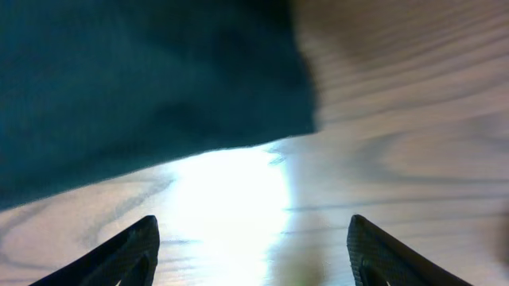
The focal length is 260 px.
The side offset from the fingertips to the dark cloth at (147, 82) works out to 7 centimetres to the left.
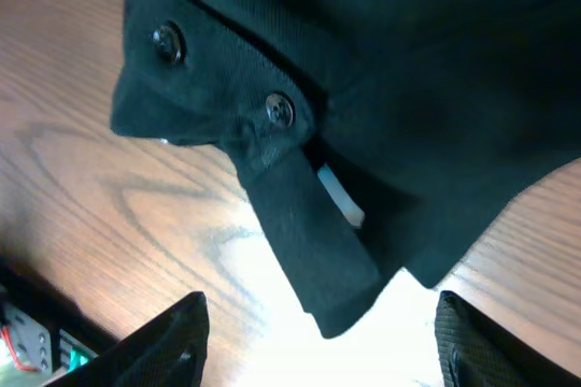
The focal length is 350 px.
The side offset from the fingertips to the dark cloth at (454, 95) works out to 6 centimetres to the right.
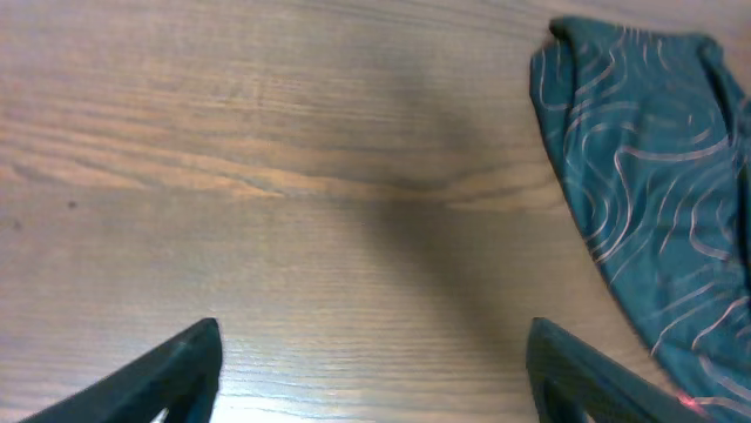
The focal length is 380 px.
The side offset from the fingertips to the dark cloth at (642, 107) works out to 24 centimetres to the right.
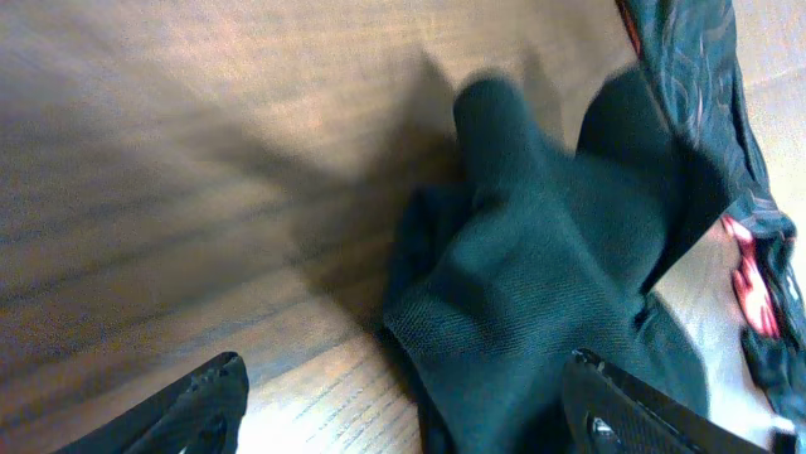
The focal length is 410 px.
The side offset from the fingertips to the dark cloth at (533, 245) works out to 4 centimetres to the right.
